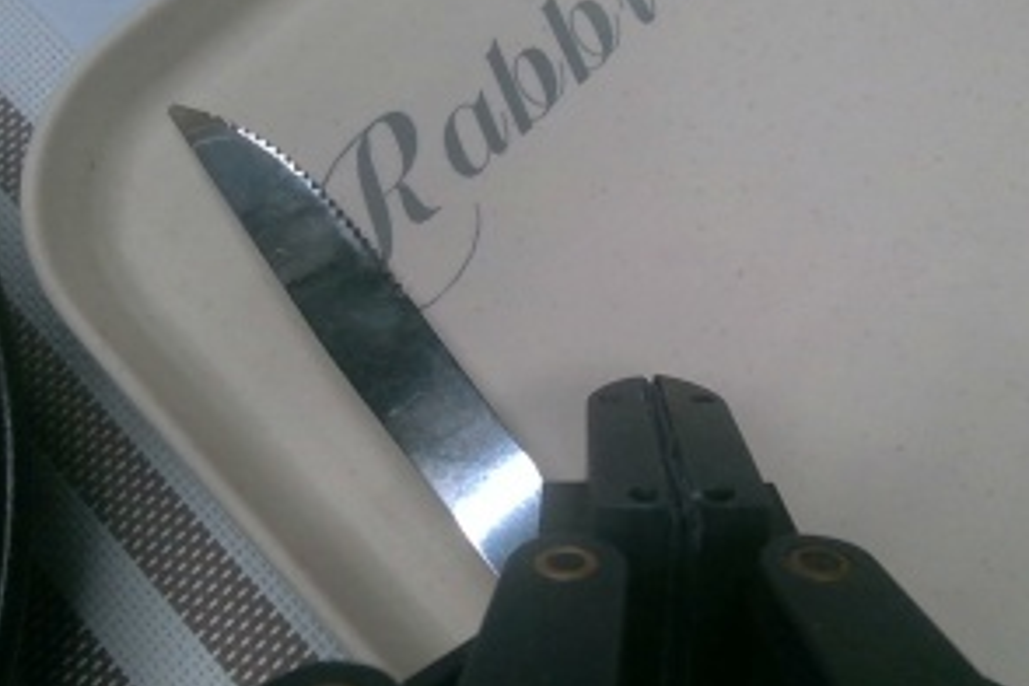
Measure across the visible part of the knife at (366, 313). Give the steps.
Actual size ≈ 1.5 cm
Edges: (325, 345), (401, 288)
Apparent size = √((401 - 325)² + (345 - 288)²) = 95 px
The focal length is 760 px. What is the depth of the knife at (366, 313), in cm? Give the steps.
Distance from the camera = focal length × actual size / apparent size = 760 × 1.5 / 95 = 12.0 cm
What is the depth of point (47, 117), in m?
0.119
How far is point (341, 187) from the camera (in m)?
0.128
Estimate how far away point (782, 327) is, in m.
0.118
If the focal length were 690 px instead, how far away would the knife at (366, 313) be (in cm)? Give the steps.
Distance from the camera = focal length × actual size / apparent size = 690 × 1.5 / 95 = 10.9 cm
